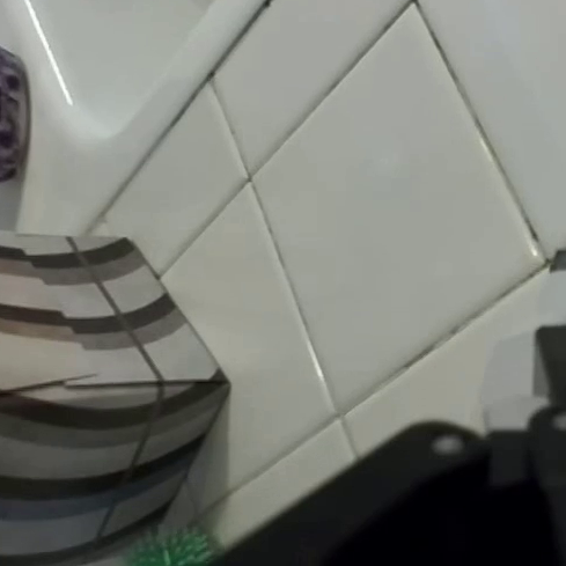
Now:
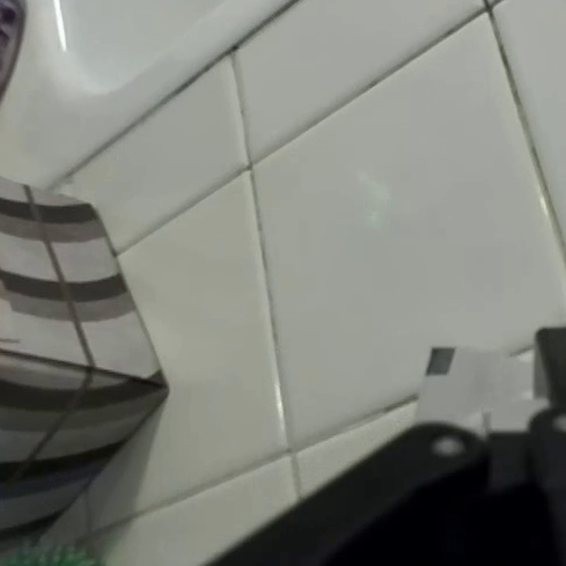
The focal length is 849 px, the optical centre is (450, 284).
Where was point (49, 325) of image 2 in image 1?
[117, 354]
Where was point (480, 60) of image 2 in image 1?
[418, 47]
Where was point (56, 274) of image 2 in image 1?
[112, 309]
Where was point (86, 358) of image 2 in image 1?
[154, 374]
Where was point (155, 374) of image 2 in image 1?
[215, 373]
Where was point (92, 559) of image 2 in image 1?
[204, 535]
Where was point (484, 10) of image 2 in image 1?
[411, 2]
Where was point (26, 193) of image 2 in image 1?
[69, 244]
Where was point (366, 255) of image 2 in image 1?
[361, 238]
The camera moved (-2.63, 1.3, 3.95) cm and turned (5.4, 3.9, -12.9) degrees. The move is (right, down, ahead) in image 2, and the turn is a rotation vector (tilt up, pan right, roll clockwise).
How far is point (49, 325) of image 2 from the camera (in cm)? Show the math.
In image 1: (117, 354)
Lens distortion: small
Without the rotation = (117, 354) rotated by (-5.4, -3.9, 12.9) degrees = (29, 352)
Disparity in y = 352 - 325 = 27 px
Pixels from centre = 352 - 284 = 68 px
Depth = (focal length * move down - pixels from centre * move ahead) / disparity = (849 * 1.3 - 68 * 3.95) / 27 = (1103.7 - 268.6) / 27 = 835.1 / 27 = 30.9 cm
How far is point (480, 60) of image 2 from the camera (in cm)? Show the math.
In image 1: (418, 47)
Lens distortion: small
Without the rotation = (418, 47) rotated by (-5.4, -3.9, 12.9) degrees = (406, 123)
Disparity in x = 406 - 480 = -74 px
Pixels from centre = 406 - 450 = -44 px
Depth = (focal length * move right - pixels from centre * move ahead) / disparity = (849 * (-2.63) - (-44) * 3.95) / (-74) = (-2232.87 - (-173.8)) / (-74) = -2059.07 / (-74) = 27.8 cm
